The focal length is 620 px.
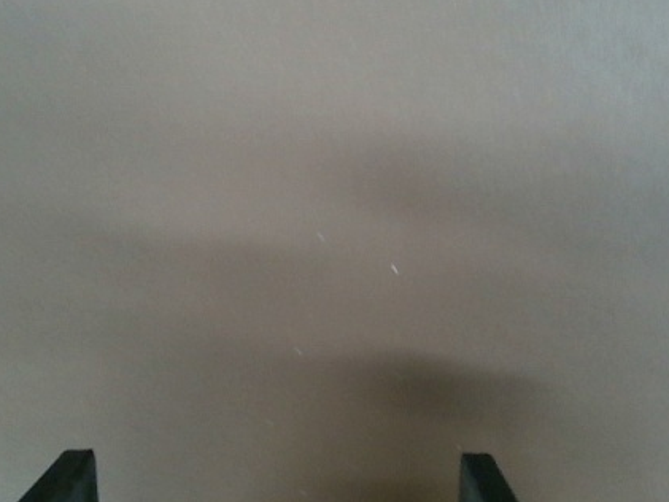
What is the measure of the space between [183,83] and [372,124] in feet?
0.251

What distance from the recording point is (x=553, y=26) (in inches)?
9.34

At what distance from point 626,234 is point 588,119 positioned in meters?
0.054

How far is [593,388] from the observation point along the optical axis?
29.4 cm

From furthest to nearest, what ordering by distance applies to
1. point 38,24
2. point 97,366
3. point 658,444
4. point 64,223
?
point 658,444
point 97,366
point 64,223
point 38,24

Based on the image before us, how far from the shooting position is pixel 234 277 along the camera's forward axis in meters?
0.269

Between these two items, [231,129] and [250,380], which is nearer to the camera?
[231,129]

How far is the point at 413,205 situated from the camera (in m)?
0.261

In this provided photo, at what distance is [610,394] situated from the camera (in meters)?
0.296

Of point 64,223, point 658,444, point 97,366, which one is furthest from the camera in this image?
point 658,444

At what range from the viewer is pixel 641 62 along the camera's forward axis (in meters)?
0.243

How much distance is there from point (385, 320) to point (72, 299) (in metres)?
0.140

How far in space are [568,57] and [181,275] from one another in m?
0.182

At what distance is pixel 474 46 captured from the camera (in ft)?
0.785

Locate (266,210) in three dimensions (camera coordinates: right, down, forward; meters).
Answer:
(-0.029, -0.017, 0.259)

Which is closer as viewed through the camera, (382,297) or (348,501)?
(382,297)

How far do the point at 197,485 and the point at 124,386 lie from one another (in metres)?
0.066

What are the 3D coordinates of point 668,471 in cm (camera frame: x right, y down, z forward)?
(16.8, 11.1, 31.3)

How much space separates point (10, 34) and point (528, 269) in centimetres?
23.2

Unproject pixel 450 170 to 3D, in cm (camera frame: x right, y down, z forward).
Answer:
(4.8, -3.3, 25.6)

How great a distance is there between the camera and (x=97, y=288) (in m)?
0.269

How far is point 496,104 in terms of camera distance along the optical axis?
247 mm
